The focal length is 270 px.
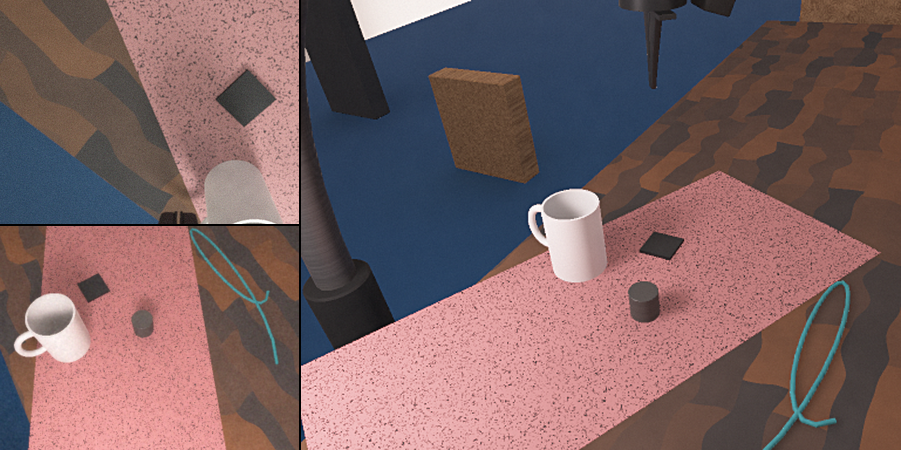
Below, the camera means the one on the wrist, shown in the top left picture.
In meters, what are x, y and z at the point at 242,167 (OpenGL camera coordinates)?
(0.109, -0.064, -0.304)

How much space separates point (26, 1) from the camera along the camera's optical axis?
0.283m

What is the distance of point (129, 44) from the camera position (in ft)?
0.933

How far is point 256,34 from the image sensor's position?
0.263 m

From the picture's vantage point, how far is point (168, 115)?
308 millimetres

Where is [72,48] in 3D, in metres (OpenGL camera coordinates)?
(-0.078, 0.066, -0.294)

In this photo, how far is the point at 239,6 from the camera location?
0.256 metres

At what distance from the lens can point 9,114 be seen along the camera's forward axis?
1.199m

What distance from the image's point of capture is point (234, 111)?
0.953 ft

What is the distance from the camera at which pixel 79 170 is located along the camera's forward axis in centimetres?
126.3

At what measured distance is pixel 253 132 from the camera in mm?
302
